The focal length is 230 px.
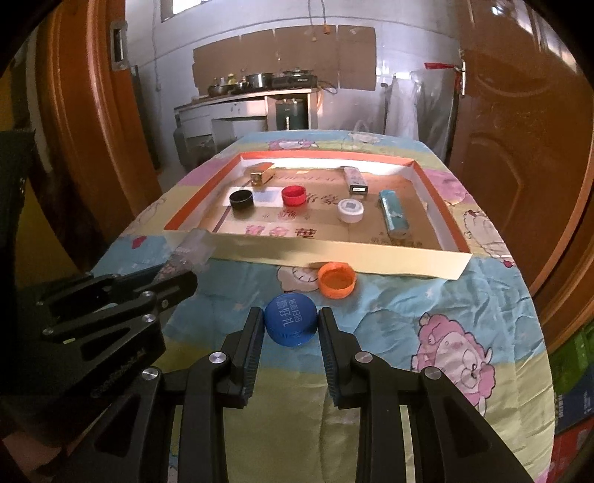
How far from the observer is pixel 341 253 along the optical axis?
182mm

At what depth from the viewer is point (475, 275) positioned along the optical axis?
0.175m

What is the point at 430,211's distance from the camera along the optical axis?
247 mm

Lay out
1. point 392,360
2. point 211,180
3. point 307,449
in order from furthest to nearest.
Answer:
point 211,180
point 392,360
point 307,449

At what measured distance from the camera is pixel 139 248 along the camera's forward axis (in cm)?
24.1

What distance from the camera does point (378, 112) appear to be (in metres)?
1.666

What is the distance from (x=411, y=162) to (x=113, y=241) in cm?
48.6

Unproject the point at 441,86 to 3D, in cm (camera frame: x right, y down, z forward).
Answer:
(99.3, -111.8, 97.3)

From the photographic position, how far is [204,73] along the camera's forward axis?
1680 mm

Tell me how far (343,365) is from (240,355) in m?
0.039

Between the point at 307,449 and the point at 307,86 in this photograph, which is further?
the point at 307,86

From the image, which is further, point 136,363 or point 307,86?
point 307,86

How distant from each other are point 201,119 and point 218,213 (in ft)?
6.054

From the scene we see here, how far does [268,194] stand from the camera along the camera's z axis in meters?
0.294

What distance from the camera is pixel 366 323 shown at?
15.7 centimetres

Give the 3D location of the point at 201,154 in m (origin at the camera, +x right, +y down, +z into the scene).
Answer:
(-0.856, -0.932, 1.887)

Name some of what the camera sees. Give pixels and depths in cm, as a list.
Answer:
- blanket (408, 297): 16.6 cm
- open orange cap (336, 279): 18.3 cm
- blue cap (291, 324): 11.3 cm

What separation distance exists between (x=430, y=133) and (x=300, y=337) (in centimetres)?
173.0
